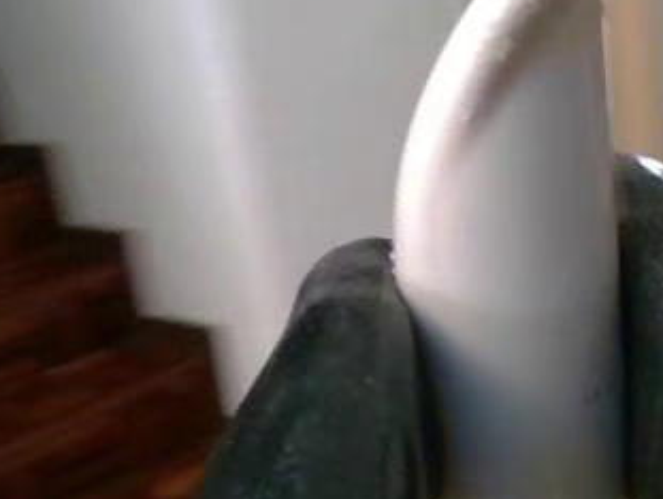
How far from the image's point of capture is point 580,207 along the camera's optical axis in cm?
6.9

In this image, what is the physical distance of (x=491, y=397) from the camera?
0.246ft

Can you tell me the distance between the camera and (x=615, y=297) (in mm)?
73

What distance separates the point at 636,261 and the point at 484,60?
2.4cm

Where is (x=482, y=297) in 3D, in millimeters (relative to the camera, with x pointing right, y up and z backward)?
(13, -4, -72)

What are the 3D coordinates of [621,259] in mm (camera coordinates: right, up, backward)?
(26, -1, -75)

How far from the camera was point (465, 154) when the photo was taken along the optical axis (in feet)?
0.222

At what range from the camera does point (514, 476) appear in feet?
0.257

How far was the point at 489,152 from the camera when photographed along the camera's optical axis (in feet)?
0.219

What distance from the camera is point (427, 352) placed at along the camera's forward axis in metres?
0.077

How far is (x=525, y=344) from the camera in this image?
72mm

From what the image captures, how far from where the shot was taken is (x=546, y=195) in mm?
68

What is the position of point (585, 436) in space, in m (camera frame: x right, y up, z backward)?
(0.023, -0.017, -0.075)

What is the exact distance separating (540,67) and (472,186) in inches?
0.43
